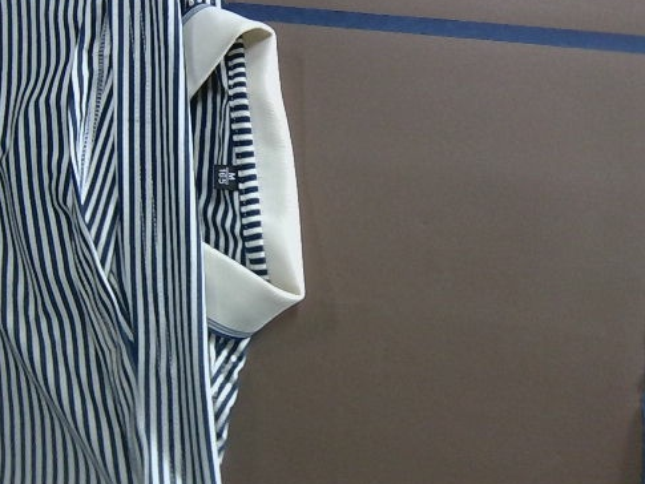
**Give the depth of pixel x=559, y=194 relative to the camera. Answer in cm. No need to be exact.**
The depth is 33 centimeters.

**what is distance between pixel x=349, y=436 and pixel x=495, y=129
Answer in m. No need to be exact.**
It comes to 0.18 meters.

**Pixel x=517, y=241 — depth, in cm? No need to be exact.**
About 33 centimeters.

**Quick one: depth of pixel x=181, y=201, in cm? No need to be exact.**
I'd say 31 centimeters.

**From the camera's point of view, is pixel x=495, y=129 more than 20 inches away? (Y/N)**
N

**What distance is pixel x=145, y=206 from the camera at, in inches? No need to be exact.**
Around 12 inches.

